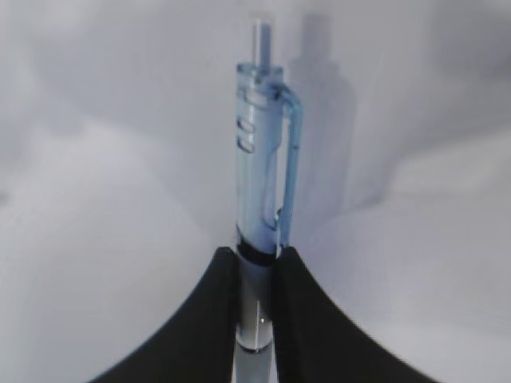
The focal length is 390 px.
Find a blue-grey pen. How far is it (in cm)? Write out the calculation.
Location: (265, 231)
Edges: (264, 348), (270, 22)
Apparent size = √((270 − 264)² + (348 − 22)²) = 326 px
Real size ≈ 9.7 cm
Depth = focal length × real size ÷ apparent size = 390 × 9.7 ÷ 326 = 11.6 cm
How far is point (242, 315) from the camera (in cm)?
11.6
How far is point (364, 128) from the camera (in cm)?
11.6
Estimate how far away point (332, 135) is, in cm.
11.7
